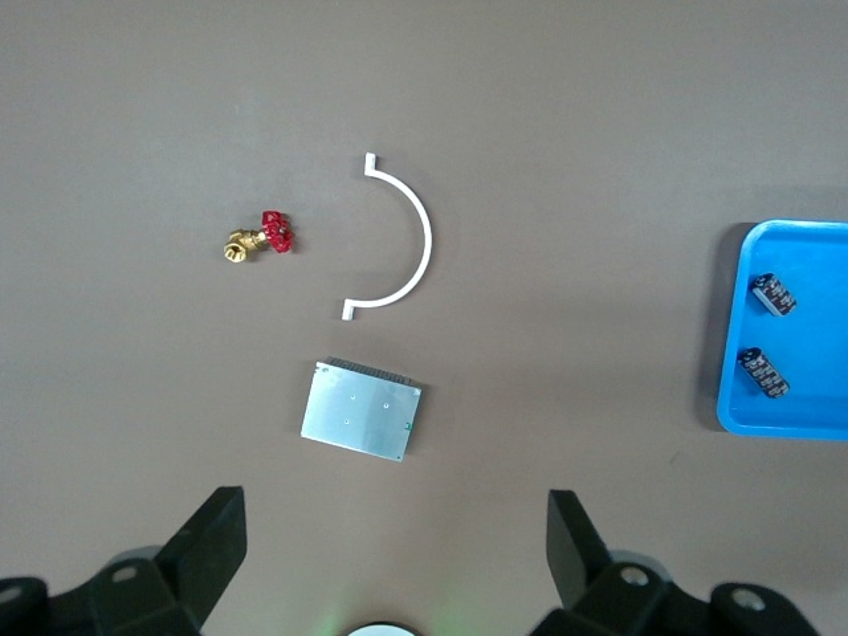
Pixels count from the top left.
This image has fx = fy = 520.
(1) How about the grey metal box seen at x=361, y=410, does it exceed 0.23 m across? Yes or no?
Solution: No.
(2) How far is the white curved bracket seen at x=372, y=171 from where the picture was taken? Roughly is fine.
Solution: It's 23 in away.
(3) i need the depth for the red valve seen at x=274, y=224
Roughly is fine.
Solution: I'd estimate 23 in.
